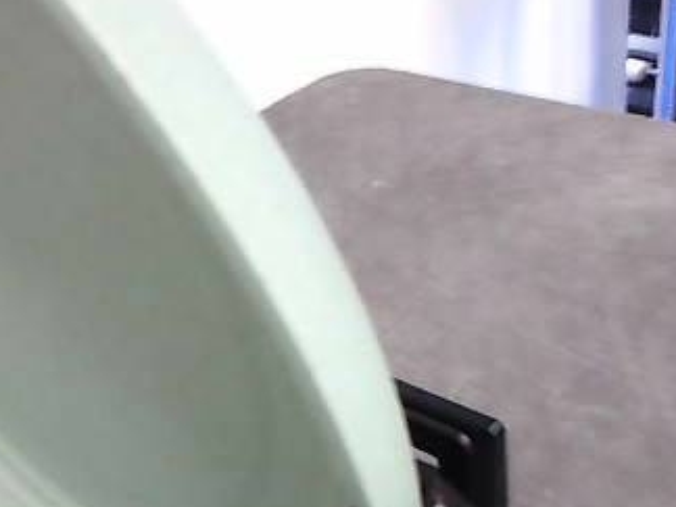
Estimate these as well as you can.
[request] What's the difference between how far point x=508, y=145 is and how far point x=126, y=424 is from the camera in millimeters?
[reply] 578
[request] what depth is point x=245, y=228 at
Use millimeters.
[reply] 81
[request] Depth ordering question: point x=36, y=391 in front of point x=612, y=38 relative to the camera? Reply YES or NO.
[reply] YES.
[request] Could you estimate how far point x=109, y=387 is from the camera in millimeters?
[reply] 157
[request] From the camera, how far is point x=618, y=211 in millimeters?
[reply] 633
